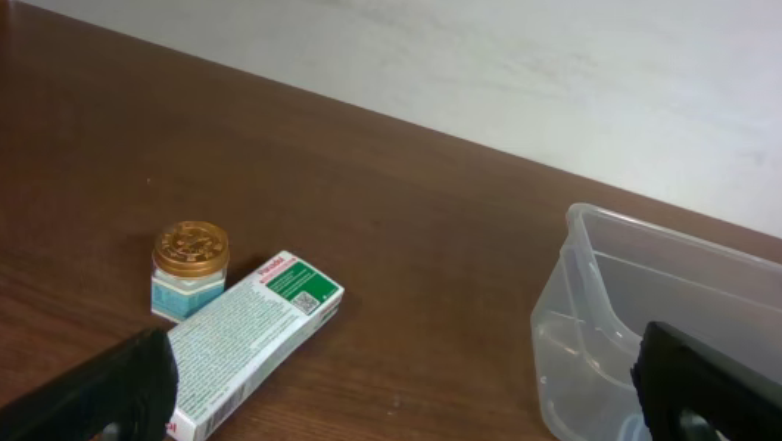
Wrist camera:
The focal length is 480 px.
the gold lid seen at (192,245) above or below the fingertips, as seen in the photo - above
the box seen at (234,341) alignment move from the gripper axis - 9.1 centimetres to the left, then 11.2 centimetres down
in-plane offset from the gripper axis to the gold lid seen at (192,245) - 12.2 centimetres to the left, then 7.7 centimetres down
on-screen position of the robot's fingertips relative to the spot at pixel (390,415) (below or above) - above
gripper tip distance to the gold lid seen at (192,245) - 21.0 centimetres
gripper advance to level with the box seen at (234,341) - 11.5 centimetres
